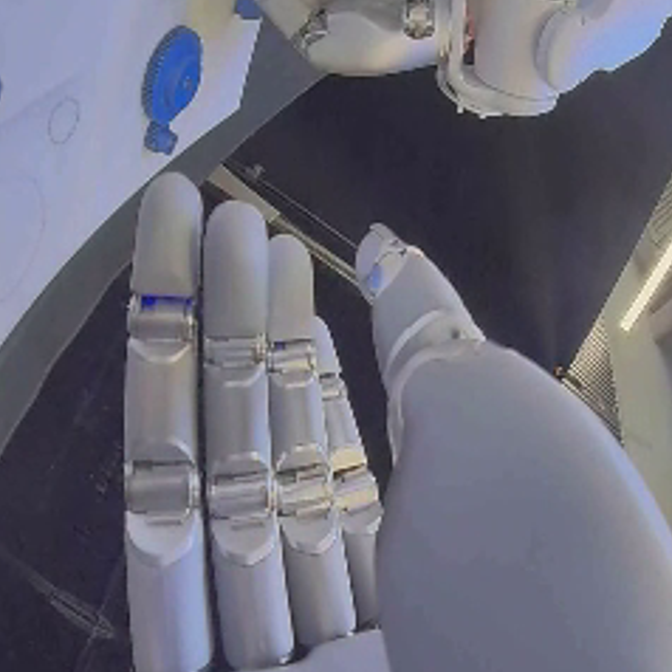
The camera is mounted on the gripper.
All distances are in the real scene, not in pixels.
As the crow flies, pixel (504,156) to pixel (232,103) is 92 cm.
In camera coordinates, pixel (526,280) has a depth of 121 cm.
From where the picture was taken, pixel (297,74) is about 58 cm away.
The estimated depth of pixel (232,103) from the camera is 42 cm.
From the look of it, pixel (580,249) is 114 cm from the camera.
